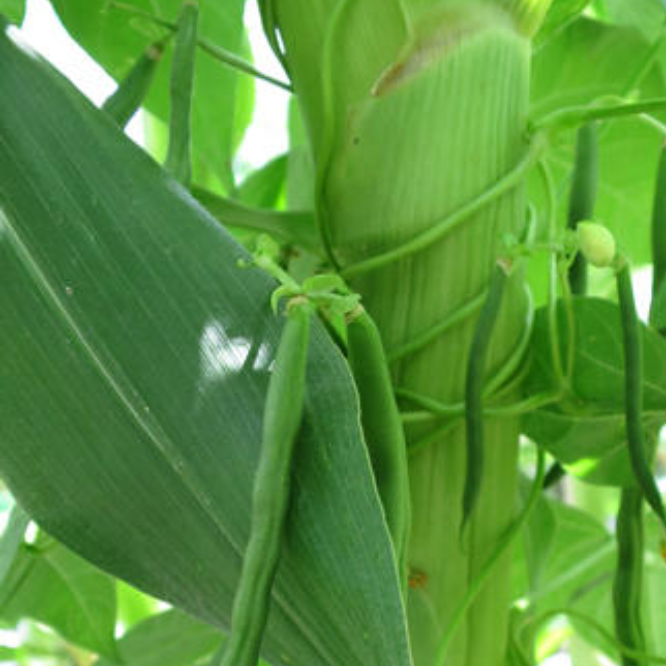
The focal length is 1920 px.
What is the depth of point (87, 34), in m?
0.62
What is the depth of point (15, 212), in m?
0.48
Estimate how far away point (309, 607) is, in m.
0.46
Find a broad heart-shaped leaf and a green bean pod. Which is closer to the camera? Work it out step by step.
Broad heart-shaped leaf: pixel (600, 389), depth ≈ 57.1 cm
Green bean pod: pixel (257, 580), depth ≈ 45.0 cm
Comparison: 45.0 < 57.1
Closer: green bean pod
